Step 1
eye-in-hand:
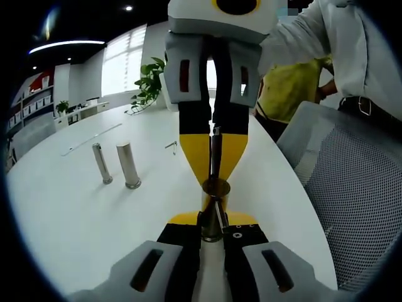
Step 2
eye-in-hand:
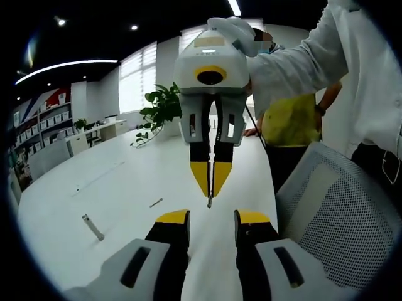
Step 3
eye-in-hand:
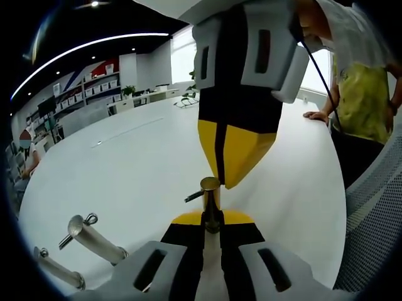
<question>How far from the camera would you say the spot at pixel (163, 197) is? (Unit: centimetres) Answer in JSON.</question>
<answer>{"estimate_cm": 15.3}</answer>
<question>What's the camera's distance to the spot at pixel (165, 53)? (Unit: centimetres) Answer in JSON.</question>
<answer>{"estimate_cm": 330.9}</answer>
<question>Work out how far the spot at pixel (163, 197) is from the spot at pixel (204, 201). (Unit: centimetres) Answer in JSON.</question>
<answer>{"estimate_cm": 8.6}</answer>
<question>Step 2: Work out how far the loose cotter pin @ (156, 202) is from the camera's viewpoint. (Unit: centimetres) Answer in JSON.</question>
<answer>{"estimate_cm": 28.2}</answer>
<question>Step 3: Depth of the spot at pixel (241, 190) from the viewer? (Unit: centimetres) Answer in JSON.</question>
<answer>{"estimate_cm": 16.0}</answer>
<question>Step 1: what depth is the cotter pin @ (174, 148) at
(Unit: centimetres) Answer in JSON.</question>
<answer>{"estimate_cm": 28.2}</answer>
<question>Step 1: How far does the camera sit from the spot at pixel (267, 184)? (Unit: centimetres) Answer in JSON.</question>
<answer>{"estimate_cm": 19.0}</answer>
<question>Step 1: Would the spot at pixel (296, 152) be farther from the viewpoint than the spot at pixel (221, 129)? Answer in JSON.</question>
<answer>{"estimate": true}</answer>
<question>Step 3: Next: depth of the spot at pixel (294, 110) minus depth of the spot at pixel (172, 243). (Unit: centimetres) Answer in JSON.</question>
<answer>{"estimate_cm": 54.3}</answer>
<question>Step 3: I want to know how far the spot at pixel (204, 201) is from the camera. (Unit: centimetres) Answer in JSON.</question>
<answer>{"estimate_cm": 9.1}</answer>
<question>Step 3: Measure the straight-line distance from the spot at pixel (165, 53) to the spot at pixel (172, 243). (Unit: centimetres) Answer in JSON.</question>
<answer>{"estimate_cm": 489.4}</answer>
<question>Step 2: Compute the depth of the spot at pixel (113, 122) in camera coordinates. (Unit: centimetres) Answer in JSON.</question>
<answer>{"estimate_cm": 259.4}</answer>
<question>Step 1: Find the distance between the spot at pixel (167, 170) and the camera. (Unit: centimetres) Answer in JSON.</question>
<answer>{"estimate_cm": 20.8}</answer>
